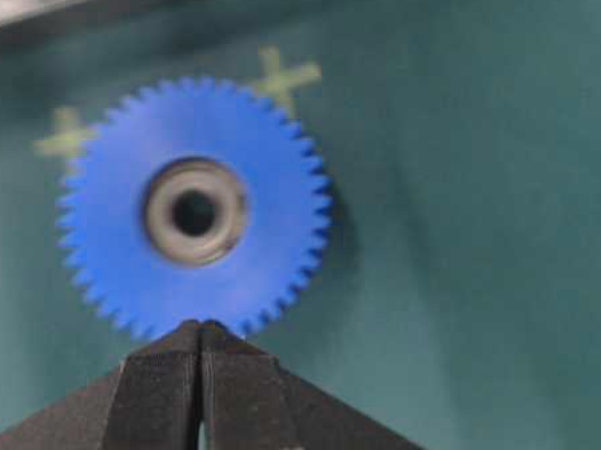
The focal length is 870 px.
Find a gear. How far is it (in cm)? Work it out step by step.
Location: (107, 190)
Edges: (62, 228), (329, 190)
Apparent size = √((329 − 62)² + (228 − 190)²) = 270 px
Actual size ≈ 8.6 cm
Depth = focal length × actual size ÷ apparent size = 870 × 8.6 ÷ 270 = 27.7 cm
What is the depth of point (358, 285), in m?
0.278
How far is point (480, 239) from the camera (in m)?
0.275
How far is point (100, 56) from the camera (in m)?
0.291
